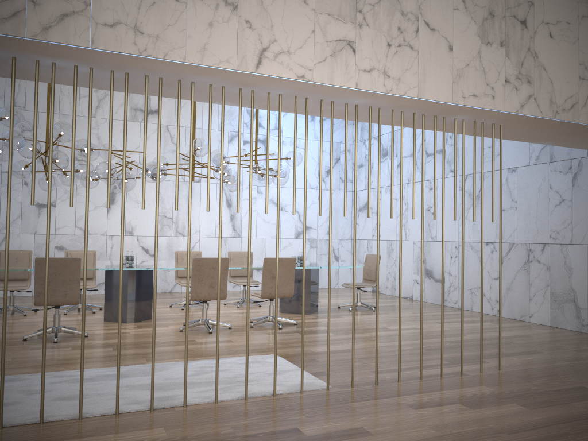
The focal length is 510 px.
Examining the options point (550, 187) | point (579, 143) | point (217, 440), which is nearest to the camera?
point (217, 440)

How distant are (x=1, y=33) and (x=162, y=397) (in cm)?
277

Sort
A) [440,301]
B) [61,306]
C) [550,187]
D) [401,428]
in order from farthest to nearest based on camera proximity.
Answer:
[440,301]
[61,306]
[550,187]
[401,428]

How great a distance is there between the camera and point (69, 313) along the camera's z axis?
8.17m

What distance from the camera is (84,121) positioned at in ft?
35.2

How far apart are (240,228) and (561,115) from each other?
811cm

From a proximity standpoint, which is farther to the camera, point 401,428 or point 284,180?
point 284,180

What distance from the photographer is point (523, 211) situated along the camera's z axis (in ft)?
27.0

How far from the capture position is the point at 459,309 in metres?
9.39

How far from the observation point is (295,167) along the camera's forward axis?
420cm

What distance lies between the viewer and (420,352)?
4.67 metres

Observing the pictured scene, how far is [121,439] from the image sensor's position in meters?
3.18

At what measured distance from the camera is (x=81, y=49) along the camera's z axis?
133 inches

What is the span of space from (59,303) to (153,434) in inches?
134

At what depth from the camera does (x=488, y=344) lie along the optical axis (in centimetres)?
631

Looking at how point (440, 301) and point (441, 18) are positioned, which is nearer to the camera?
point (441, 18)

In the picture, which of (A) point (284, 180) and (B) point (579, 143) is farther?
(A) point (284, 180)

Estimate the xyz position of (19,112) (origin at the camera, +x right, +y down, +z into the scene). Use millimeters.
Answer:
(-3733, -1463, 6918)

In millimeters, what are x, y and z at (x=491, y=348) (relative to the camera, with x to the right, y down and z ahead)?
(2342, 1524, 6046)

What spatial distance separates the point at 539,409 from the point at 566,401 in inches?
14.9

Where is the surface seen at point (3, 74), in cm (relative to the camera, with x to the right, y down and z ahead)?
(-224, -113, 393)

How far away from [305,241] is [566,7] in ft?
12.0

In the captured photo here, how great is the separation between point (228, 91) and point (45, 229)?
7.70m
